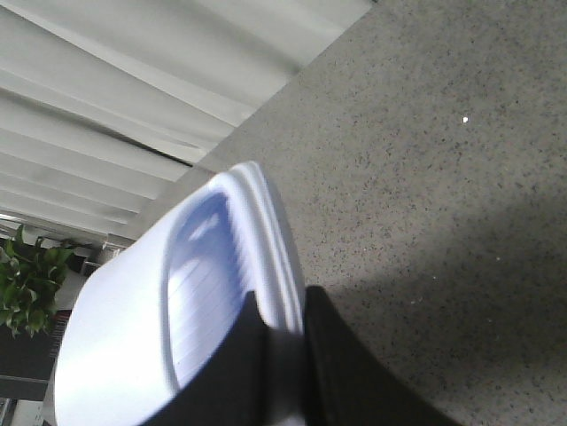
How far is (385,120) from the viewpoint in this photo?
1.484 feet

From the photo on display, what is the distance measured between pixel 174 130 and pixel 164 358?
752mm

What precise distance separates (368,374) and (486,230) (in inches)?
10.69

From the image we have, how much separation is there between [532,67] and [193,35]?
46.5cm

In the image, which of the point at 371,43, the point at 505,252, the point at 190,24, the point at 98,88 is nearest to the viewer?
the point at 505,252

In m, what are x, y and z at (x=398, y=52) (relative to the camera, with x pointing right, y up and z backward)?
(0.120, 0.163, -0.472)

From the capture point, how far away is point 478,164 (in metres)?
0.336

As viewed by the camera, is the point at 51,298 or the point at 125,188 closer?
the point at 125,188

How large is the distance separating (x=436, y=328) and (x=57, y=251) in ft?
5.315

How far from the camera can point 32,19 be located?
63.0cm

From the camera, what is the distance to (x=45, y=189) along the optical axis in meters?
1.253

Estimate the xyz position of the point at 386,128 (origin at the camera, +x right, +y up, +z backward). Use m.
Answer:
(0.103, 0.077, -0.447)

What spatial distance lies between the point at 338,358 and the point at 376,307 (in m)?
0.314

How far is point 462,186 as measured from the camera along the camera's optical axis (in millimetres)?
343

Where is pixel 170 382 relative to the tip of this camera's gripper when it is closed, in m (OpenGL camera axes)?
(-0.034, -0.020, -0.009)

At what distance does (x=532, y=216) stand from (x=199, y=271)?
0.231 m

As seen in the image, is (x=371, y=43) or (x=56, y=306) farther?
(x=56, y=306)

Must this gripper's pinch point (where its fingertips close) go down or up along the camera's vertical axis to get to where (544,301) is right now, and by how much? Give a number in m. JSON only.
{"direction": "down", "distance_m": 0.027}

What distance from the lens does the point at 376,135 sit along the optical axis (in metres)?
0.457

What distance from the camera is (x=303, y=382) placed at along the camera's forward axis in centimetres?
9.0

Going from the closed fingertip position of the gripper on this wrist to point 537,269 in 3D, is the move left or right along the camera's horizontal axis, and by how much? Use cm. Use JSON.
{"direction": "right", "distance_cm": 15.6}

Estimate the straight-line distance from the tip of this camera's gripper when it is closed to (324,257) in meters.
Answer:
0.350

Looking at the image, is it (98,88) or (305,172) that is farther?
(98,88)

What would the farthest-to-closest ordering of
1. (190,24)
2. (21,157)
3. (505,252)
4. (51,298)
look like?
(51,298) → (21,157) → (190,24) → (505,252)

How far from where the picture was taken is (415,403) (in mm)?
65

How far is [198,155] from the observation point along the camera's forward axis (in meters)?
0.955

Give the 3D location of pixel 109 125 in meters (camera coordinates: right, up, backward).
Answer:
(-0.375, 0.165, -0.923)
